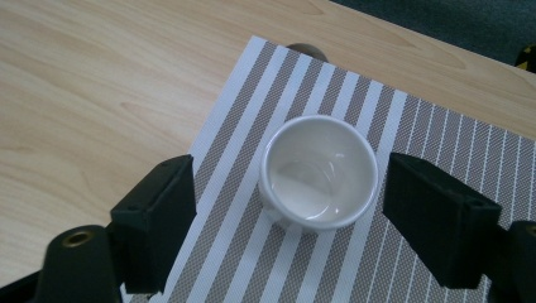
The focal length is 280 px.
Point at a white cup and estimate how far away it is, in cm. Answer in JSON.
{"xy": [319, 167], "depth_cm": 20.1}
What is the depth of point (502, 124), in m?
0.238
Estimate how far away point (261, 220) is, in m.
0.202
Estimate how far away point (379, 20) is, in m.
0.267
